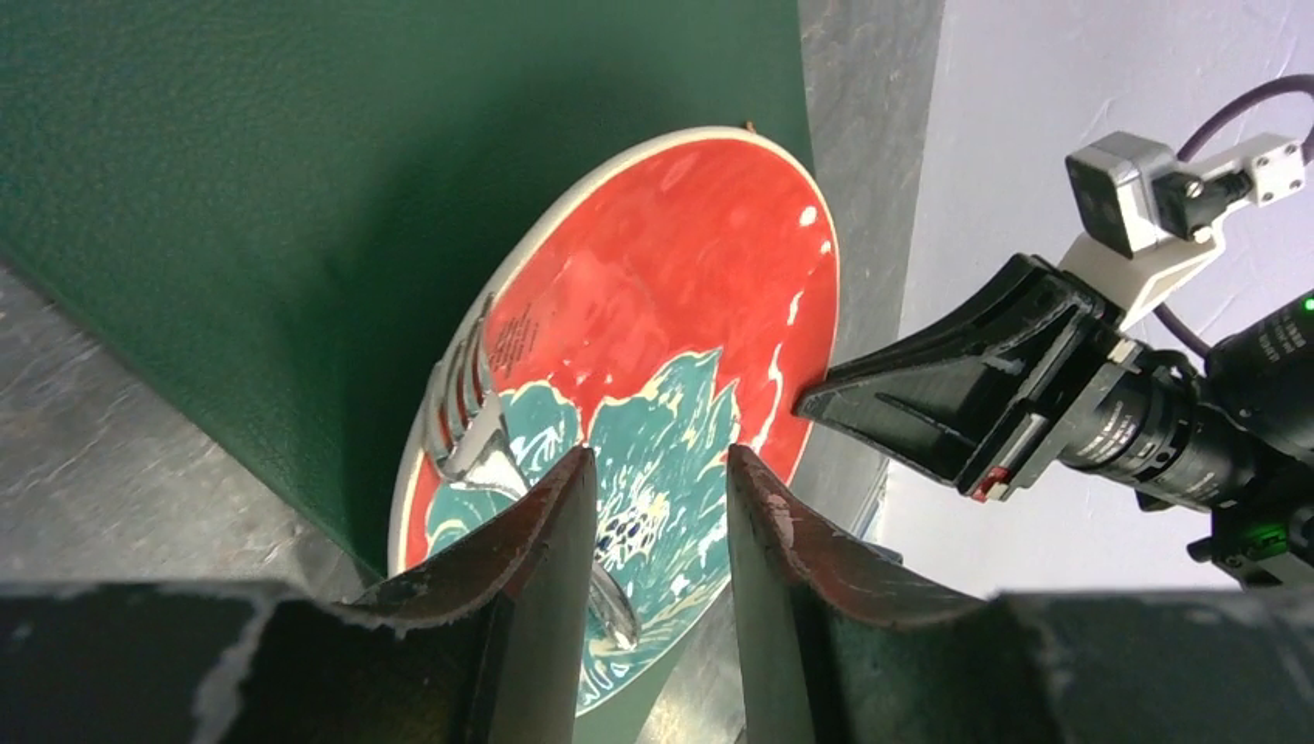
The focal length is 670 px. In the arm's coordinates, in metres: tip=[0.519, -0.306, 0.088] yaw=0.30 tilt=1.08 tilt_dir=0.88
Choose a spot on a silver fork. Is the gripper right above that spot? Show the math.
Silver fork: at (467, 442)
Where the gripper would land: (500, 408)
Error right in the picture ≈ -0.011 m
Error up in the picture ≈ -0.005 m
Picture right, in the arm's axes = (cos(yaw), sin(yaw)) = (cos(0.30), sin(0.30)) = (0.955, 0.296)
Picture up, in the arm's axes = (-sin(yaw), cos(yaw)) = (-0.296, 0.955)
Move = error right × picture right + error up × picture up = -0.011 × (0.955, 0.296) + (-0.005) × (-0.296, 0.955) = (-0.009, -0.008) m
Target = tip + move = (0.519, -0.306) + (-0.009, -0.008) = (0.510, -0.314) m
Length of the move = √((-0.009)² + (-0.008)²) = 0.012 m
Lined up (within 0.02 m)? 0.012 < 0.02, so yes
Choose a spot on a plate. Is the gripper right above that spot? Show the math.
Plate: at (659, 340)
Where the gripper would land: (500, 408)
Error right in the picture ≈ 0.078 m
Error up in the picture ≈ -0.004 m
Picture right, in the arm's axes = (cos(yaw), sin(yaw)) = (cos(0.30), sin(0.30)) = (0.955, 0.296)
Picture up, in the arm's axes = (-sin(yaw), cos(yaw)) = (-0.296, 0.955)
Move = error right × picture right + error up × picture up = 0.078 × (0.955, 0.296) + (-0.004) × (-0.296, 0.955) = (0.076, 0.019) m
Target = tip + move = (0.519, -0.306) + (0.076, 0.019) = (0.595, -0.287) m
Length of the move = √(0.076² + 0.019²) = 0.078 m
Lined up (within 0.02 m)? 0.078 ≥ 0.02, so no
